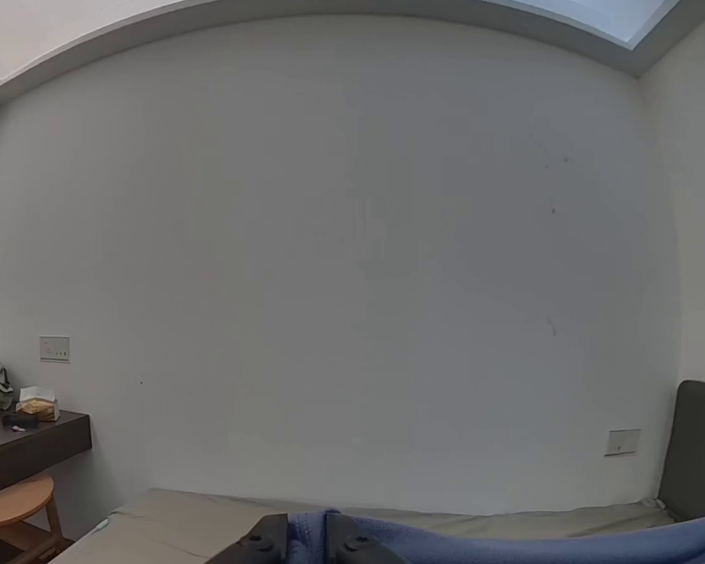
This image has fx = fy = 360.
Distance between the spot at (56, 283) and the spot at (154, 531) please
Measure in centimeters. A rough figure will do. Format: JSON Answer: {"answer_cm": 103}
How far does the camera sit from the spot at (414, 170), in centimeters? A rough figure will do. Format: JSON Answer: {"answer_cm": 116}
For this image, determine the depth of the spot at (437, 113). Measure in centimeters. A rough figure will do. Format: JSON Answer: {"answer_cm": 120}
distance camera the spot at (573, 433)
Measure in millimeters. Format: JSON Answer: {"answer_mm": 1043}
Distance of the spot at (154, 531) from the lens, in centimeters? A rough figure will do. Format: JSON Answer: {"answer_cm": 73}
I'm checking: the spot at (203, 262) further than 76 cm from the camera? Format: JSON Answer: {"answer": true}
